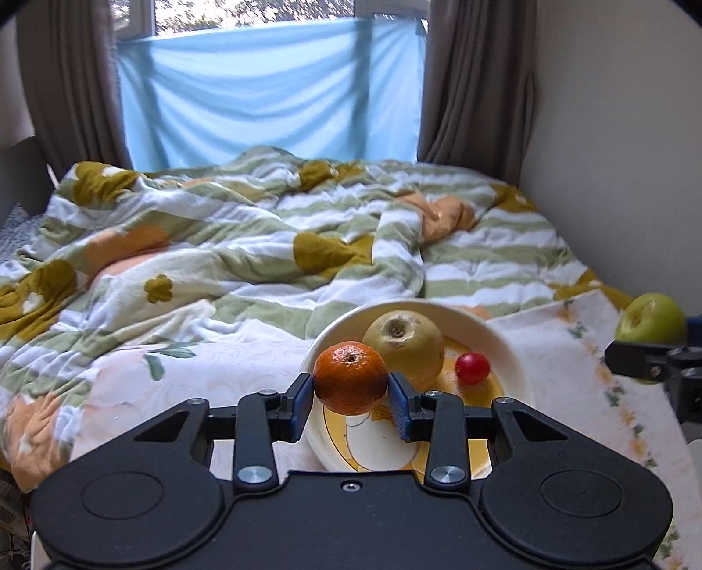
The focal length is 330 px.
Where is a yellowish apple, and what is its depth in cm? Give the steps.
Pixel: (404, 342)
Edges: (373, 321), (441, 367)
Size in the image = √((441 − 373)² + (367 − 321)²) = 82 px
Real size ≈ 6.5 cm
Distance = focal length × real size / size in the image = 330 × 6.5 / 82 = 26.2 cm
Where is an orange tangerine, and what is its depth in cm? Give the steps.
Pixel: (350, 378)
Edges: (313, 378), (388, 378)
Size in the image = 388 − 313 = 75 px
Real size ≈ 3.2 cm
Distance = focal length × real size / size in the image = 330 × 3.2 / 75 = 14.1 cm
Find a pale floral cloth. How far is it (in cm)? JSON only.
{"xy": [211, 377], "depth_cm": 28.3}
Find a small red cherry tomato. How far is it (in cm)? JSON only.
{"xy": [472, 367], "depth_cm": 26.8}
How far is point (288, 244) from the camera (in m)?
0.663
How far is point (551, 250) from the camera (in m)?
0.752
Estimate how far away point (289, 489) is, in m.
0.058
